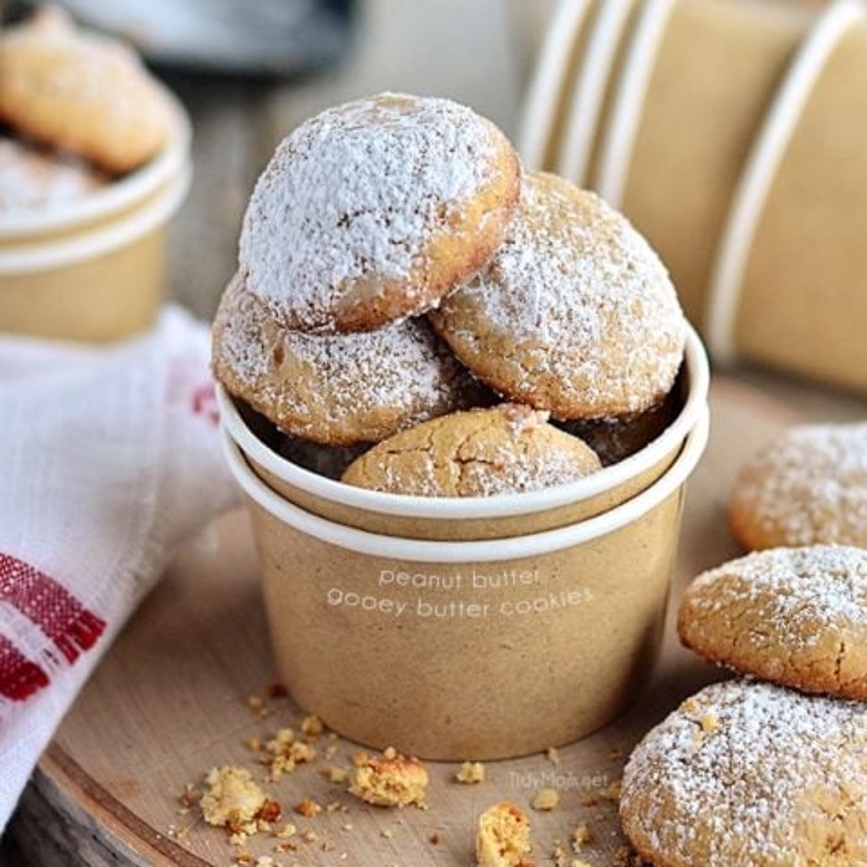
Distance between the stacked paper cup located at (470, 593) and the cookie crumb located at (391, 781) please
Reply in plain English.
Answer: ~4.1 centimeters
How far off is the point at (739, 708) from the point at (645, 345)? Reply in plain English.
Answer: approx 7.2 centimeters
Depth estimate for the stacked paper cup located at (470, 593), please. Reply in plain English.
Answer: Somewhere near 47.7 centimeters.
How far from the camera would you say the cookie crumb located at (391, 781) is? Reply in plain English.
Answer: 48.5 centimeters from the camera.
Camera-to-cookie located at (378, 210) range? Reply in plain English.
Answer: Somewhere near 46.3 centimeters.
Is the point at (739, 708) more than 20 centimeters from where the picture was taken? Return a boolean.
Answer: True
The point at (107, 522) — depth? Reply in plain English.
Answer: Estimated at 54.7 centimeters.
